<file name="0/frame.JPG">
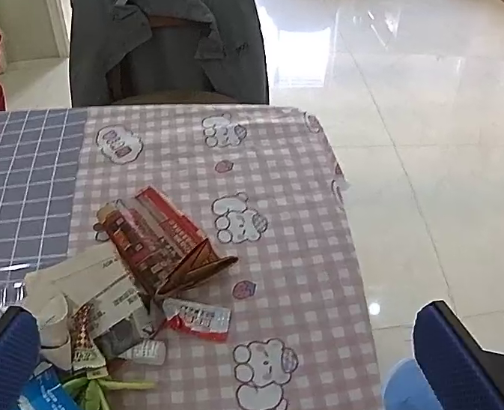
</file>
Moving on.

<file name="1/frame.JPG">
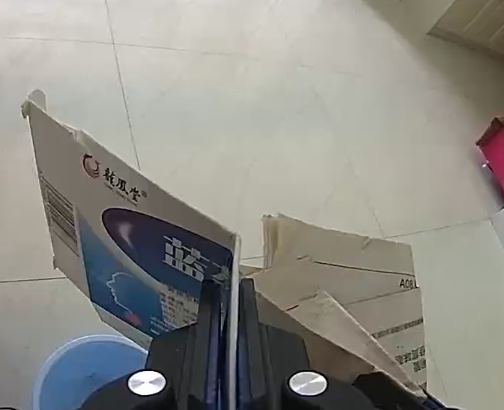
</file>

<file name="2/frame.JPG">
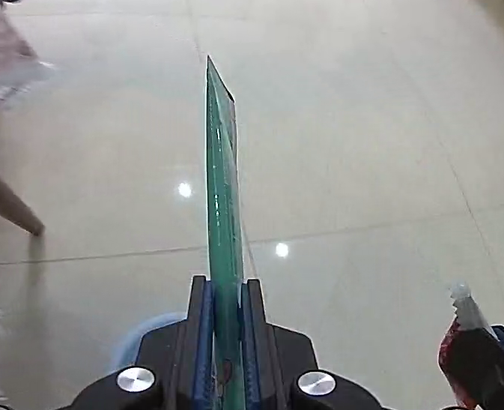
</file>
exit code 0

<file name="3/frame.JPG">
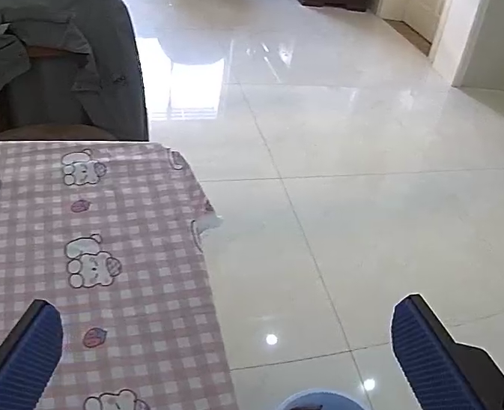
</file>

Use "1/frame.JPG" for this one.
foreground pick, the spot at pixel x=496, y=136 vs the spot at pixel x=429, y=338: the spot at pixel x=429, y=338
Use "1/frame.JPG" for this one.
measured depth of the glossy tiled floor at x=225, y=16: 1.8 metres
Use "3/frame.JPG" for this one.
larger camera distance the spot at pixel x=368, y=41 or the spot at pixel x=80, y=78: the spot at pixel x=368, y=41
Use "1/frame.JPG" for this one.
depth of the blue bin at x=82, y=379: 0.8 metres
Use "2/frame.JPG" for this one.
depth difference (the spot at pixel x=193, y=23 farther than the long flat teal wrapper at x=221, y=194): 1.3 metres
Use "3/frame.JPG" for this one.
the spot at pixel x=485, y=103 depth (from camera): 2.8 metres
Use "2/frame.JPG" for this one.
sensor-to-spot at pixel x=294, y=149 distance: 1.3 metres
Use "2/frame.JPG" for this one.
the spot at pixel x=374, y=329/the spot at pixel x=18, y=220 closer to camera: the spot at pixel x=18, y=220
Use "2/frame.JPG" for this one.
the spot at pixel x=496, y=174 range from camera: 1.5 metres
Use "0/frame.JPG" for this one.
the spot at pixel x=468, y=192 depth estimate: 1.6 metres
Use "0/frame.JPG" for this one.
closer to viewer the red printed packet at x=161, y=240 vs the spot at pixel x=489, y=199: the red printed packet at x=161, y=240
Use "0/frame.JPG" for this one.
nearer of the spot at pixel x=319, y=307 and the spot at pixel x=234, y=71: the spot at pixel x=319, y=307
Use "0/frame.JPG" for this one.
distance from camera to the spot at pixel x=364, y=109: 2.0 metres
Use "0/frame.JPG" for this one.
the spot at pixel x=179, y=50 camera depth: 1.3 metres
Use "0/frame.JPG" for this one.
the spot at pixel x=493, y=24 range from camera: 2.7 metres
